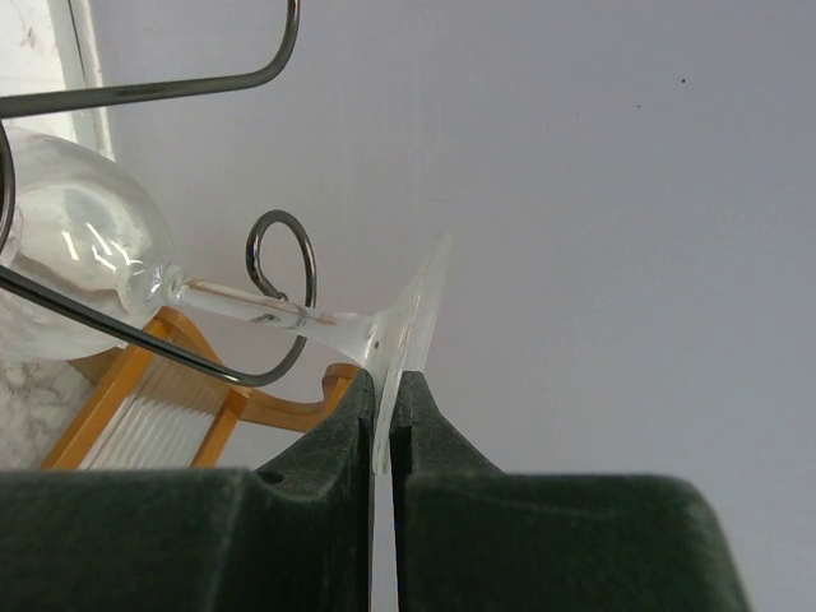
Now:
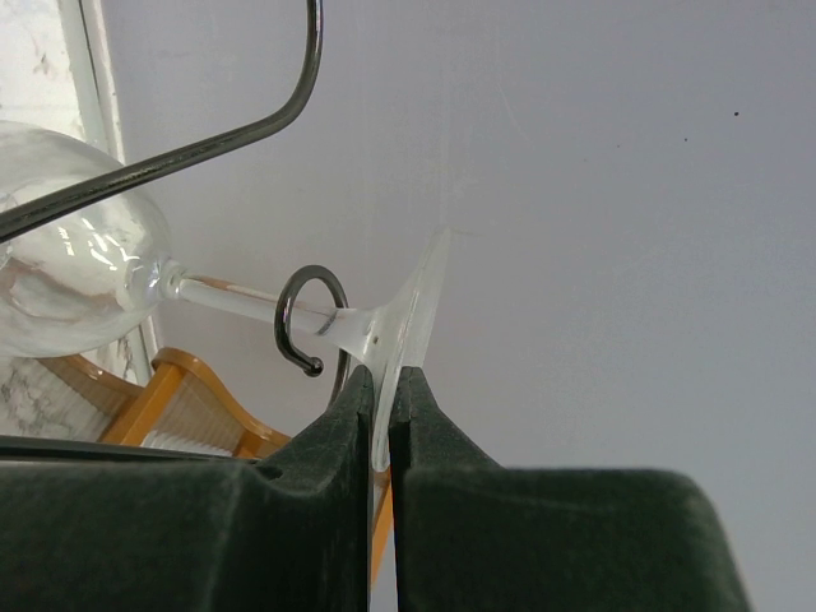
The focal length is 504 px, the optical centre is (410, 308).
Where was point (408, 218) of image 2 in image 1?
[384, 187]
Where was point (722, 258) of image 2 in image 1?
[675, 218]
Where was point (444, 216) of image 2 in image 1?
[417, 184]
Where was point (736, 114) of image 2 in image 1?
[682, 77]
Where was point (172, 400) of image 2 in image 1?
[158, 356]
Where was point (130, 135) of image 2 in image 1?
[115, 112]
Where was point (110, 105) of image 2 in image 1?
[95, 81]
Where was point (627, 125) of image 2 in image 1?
[586, 94]
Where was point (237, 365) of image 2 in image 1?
[222, 336]
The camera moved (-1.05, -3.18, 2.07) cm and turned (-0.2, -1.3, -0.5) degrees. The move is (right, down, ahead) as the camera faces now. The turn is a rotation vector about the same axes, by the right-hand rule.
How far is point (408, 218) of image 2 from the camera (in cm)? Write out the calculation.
Match in image 1: (384, 187)
Lens distortion: small
With the camera's turn undone = (384, 187) rotated by (0.2, 1.3, 0.5) degrees = (397, 185)
Shift in y = 185 - 218 = -33 px
Pixels from centre = 185 - 308 = -123 px
Depth = (focal length * move down - pixels from centre * move ahead) / shift = (504 * (-3.18) - (-123) * 2.07) / (-33) = (-1602.72 - (-254.61)) / (-33) = -1348.11 / (-33) = 40.9 cm
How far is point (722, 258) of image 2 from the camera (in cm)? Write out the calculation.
Match in image 1: (675, 218)
Lens distortion: small
With the camera's turn undone = (675, 218) rotated by (0.2, 1.3, 0.5) degrees = (691, 217)
Shift in y = 217 - 258 = -41 px
Pixels from centre = 217 - 308 = -91 px
Depth = (focal length * move down - pixels from centre * move ahead) / shift = (504 * (-3.18) - (-91) * 2.07) / (-41) = (-1602.72 - (-188.37)) / (-41) = -1414.35 / (-41) = 34.5 cm
